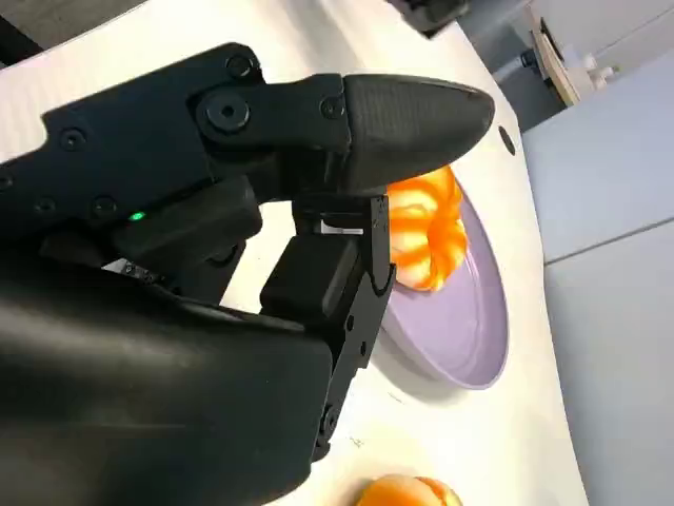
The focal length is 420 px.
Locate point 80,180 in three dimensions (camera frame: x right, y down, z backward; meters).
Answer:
(-0.040, -0.012, -0.064)

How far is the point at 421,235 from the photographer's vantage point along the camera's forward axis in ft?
0.89

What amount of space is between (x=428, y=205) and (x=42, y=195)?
9.35 inches

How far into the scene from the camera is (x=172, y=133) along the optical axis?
2.66 inches

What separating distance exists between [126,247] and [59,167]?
1.6 cm

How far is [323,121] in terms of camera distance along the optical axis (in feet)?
0.25

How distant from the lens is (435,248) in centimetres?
29.5

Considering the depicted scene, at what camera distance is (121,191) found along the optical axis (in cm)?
6.5

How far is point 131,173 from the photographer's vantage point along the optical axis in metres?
0.07

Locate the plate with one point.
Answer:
[464,337]

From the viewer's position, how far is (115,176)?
65 millimetres

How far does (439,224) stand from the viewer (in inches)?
11.58

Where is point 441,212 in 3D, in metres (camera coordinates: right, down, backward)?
(0.073, -0.031, -0.290)
